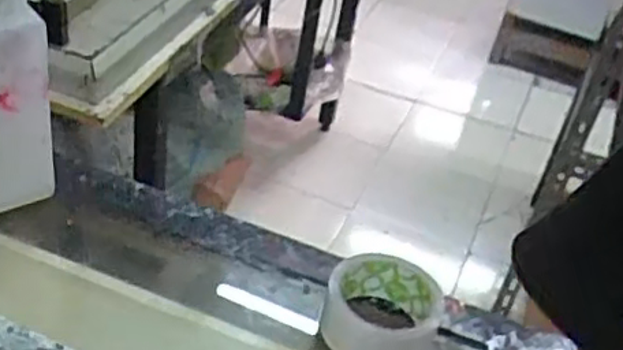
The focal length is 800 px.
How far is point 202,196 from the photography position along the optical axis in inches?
77.47

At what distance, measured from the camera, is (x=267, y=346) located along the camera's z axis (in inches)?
28.08

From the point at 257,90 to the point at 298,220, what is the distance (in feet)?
1.173

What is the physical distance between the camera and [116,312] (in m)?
0.708

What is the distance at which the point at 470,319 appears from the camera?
28.95 inches

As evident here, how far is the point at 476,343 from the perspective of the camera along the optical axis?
0.719m

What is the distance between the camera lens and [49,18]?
0.955 metres

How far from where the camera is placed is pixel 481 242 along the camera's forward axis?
6.736 ft

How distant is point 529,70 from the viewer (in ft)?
8.279

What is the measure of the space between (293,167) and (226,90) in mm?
334

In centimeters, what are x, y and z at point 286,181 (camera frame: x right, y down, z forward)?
(-6.9, 1.7, 206.7)

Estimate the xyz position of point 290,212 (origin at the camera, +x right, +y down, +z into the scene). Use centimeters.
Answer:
(-5.8, 9.6, 204.4)

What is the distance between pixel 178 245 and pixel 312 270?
128 mm

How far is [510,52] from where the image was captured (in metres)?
2.507

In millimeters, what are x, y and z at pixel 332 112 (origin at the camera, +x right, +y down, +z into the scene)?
(48, -163, 2225)
